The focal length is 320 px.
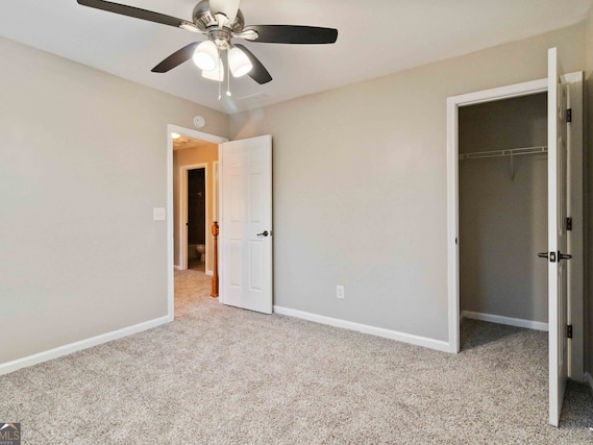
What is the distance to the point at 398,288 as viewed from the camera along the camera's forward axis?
292 cm

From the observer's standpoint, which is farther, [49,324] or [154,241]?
[154,241]

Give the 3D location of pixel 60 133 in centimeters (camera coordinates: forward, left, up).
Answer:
(253, 189, 71)

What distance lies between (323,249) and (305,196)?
0.60 meters

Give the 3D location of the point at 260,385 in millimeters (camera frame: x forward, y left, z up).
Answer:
(2121, 243, -1075)

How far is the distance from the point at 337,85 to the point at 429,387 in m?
2.66

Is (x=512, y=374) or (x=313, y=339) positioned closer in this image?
(x=512, y=374)

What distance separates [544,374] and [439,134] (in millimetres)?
1889

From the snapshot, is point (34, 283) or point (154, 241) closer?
point (34, 283)

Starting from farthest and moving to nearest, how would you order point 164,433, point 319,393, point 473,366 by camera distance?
point 473,366 > point 319,393 > point 164,433

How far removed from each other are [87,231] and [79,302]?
599 mm

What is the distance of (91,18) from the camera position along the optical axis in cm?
204

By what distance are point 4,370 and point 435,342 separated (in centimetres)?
327

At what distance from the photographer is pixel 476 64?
99.9 inches

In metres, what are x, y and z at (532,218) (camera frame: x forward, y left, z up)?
(3.24, -2.32, 0.04)

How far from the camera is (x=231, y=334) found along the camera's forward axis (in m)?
3.03

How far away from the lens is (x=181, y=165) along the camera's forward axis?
20.6 ft

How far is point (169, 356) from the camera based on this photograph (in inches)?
99.6

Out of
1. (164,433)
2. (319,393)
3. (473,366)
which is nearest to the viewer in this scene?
(164,433)

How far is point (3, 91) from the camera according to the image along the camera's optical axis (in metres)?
2.23

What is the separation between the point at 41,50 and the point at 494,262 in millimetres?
4530

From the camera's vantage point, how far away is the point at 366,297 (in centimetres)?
308

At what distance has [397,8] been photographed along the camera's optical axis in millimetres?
1982
